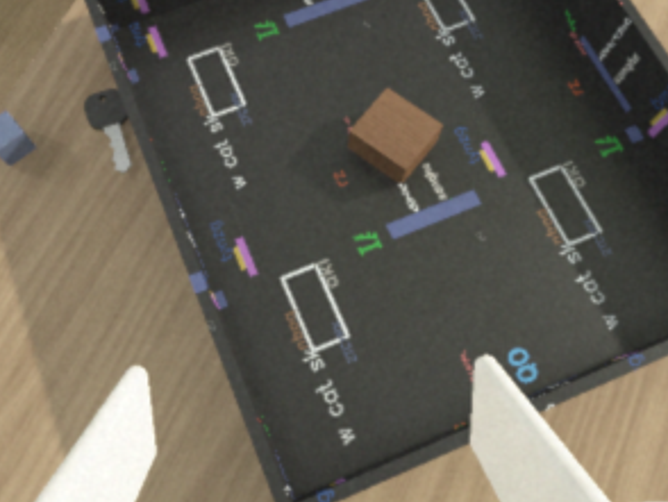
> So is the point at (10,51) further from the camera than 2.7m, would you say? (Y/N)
N
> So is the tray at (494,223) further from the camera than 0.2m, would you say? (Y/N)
Y
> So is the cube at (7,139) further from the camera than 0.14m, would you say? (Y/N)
Y
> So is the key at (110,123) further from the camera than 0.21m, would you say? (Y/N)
Y
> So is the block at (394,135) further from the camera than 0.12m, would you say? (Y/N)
Y
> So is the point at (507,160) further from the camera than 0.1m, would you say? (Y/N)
Y
